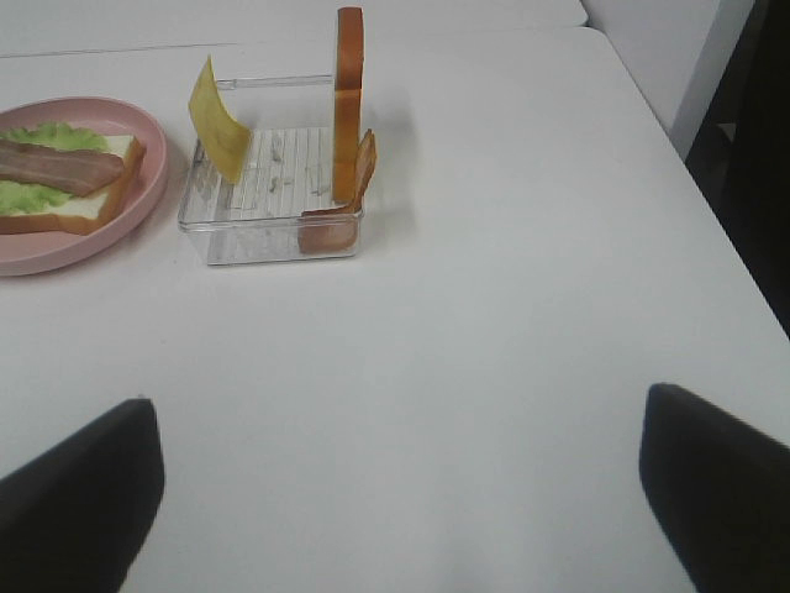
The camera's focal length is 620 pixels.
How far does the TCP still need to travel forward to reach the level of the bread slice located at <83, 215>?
36.9 cm
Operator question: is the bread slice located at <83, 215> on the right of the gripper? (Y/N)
N
